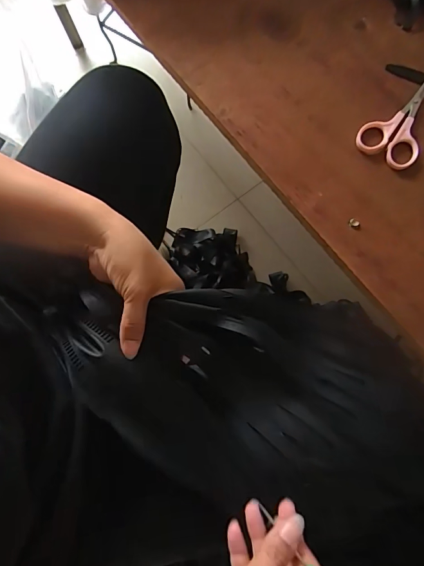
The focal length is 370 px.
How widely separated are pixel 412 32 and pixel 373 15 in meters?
0.05

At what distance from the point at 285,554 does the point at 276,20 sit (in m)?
0.53

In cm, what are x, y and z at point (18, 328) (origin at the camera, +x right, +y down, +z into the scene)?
(-15.0, 3.5, 28.2)

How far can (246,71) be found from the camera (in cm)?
41.6

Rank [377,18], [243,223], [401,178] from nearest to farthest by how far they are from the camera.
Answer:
[401,178] → [377,18] → [243,223]

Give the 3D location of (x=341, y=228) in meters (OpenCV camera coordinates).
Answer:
(0.127, -0.054, 0.370)

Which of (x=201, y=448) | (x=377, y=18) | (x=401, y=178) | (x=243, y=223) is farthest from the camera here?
(x=243, y=223)

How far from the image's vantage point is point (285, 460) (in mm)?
342

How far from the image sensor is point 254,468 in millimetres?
338

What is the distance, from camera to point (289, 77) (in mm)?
412

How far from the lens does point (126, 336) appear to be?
327 mm

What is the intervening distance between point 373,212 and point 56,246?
30.8cm

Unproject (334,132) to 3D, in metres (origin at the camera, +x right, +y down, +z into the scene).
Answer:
(0.127, -0.157, 0.392)

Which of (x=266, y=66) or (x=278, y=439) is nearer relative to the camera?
(x=278, y=439)

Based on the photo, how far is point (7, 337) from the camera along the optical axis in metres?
0.26

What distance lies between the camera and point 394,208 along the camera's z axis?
37.2 cm

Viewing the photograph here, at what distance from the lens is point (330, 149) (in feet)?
1.27

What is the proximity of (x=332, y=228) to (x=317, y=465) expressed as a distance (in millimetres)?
222

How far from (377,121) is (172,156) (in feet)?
0.90

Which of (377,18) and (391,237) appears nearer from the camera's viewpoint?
(391,237)

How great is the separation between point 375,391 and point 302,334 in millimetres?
84

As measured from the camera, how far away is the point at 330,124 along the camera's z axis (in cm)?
39.5

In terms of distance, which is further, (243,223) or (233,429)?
(243,223)
